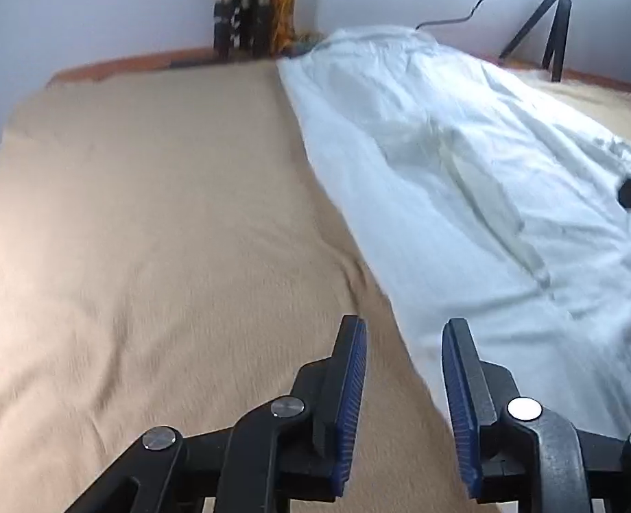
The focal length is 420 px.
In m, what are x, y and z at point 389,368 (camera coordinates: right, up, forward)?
(0.039, -0.063, 0.226)

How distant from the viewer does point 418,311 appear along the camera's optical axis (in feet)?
0.788

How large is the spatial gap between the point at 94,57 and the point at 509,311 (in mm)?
599

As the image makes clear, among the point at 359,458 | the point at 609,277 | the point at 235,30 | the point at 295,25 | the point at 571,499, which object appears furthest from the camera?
the point at 295,25

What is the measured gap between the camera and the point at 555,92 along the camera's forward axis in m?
0.524

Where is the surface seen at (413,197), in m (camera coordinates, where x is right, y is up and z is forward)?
(0.074, 0.044, 0.313)

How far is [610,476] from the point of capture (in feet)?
0.200

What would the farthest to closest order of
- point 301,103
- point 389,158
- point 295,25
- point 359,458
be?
point 295,25 > point 301,103 > point 389,158 > point 359,458

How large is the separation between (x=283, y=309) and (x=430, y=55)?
16.38 inches

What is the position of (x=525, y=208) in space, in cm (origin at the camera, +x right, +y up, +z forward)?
(17.3, 3.8, 31.7)

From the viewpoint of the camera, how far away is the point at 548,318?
222mm

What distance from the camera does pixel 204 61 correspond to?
0.481 m

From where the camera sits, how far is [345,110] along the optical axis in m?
0.378

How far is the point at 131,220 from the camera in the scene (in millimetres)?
289

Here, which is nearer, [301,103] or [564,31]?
[301,103]

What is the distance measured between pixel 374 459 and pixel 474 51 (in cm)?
66.5

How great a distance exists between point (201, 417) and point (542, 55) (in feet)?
2.558

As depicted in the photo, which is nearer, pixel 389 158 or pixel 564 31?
pixel 389 158

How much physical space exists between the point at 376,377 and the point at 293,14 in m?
0.511

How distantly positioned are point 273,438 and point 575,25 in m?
0.857

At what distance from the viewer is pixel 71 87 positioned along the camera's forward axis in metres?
0.425

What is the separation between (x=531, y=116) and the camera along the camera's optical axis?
1.399 ft

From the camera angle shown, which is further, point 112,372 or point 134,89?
point 134,89
